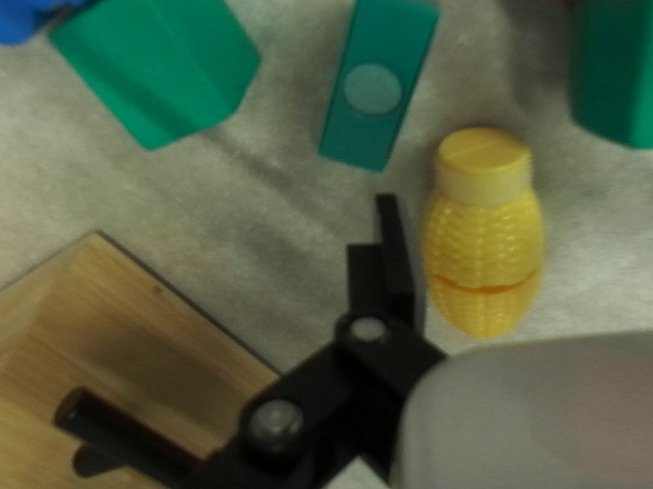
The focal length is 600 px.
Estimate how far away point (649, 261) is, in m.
0.215
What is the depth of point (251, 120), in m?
0.199
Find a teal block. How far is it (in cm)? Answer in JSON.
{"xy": [157, 47], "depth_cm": 14.6}
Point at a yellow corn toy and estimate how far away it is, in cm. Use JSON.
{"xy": [483, 253], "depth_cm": 17.7}
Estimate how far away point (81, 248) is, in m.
0.229
